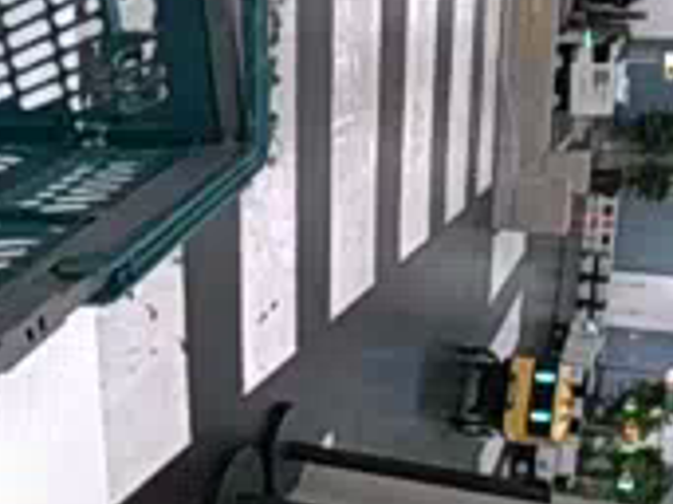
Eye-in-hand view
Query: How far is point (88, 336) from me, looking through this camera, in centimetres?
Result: 51.5
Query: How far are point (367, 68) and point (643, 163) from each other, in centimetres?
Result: 1108.8
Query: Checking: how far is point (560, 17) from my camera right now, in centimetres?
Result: 872.9
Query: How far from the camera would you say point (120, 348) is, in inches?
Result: 74.3
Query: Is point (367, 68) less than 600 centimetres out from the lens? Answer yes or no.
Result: yes
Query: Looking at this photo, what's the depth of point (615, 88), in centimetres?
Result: 880.3
